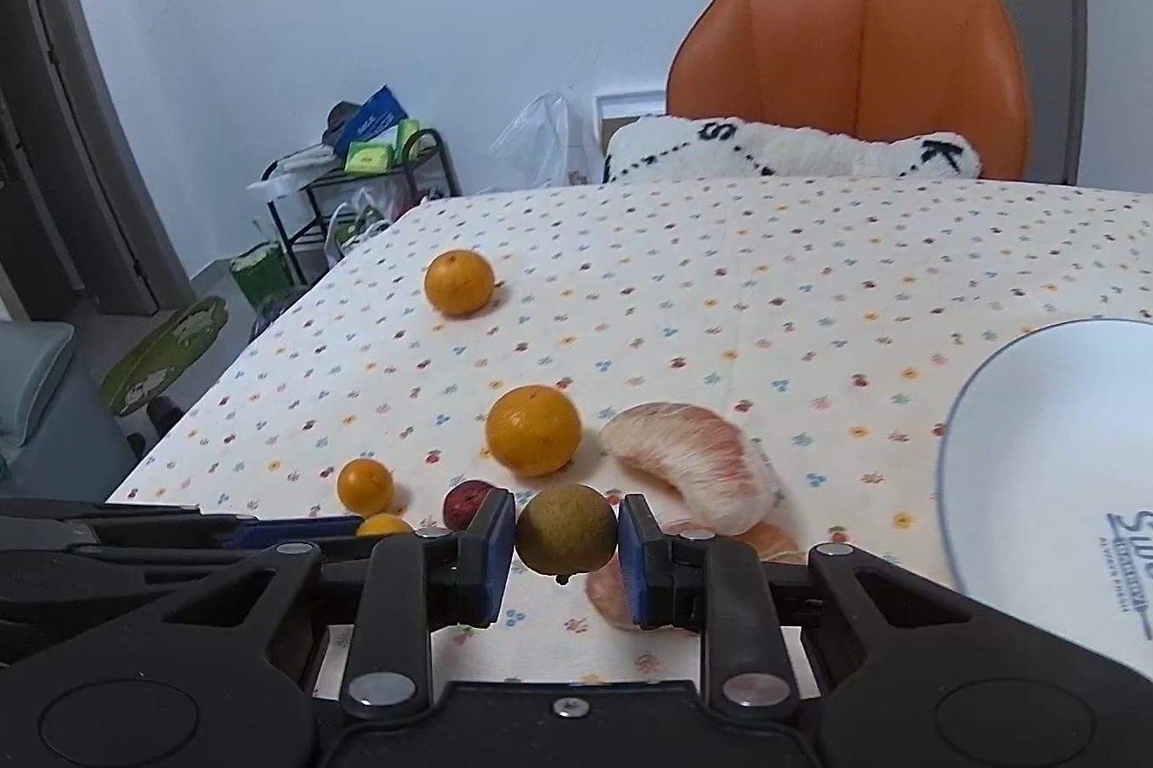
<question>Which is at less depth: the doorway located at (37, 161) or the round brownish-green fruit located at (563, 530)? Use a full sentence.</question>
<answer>The nearer to the camera, of the doorway located at (37, 161) and the round brownish-green fruit located at (563, 530), is the round brownish-green fruit.</answer>
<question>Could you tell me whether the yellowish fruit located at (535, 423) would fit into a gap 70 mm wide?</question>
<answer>yes</answer>
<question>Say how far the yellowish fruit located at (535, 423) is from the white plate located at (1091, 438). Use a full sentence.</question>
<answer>The distance separating the yellowish fruit located at (535, 423) and the white plate located at (1091, 438) is roughly 231 mm.</answer>
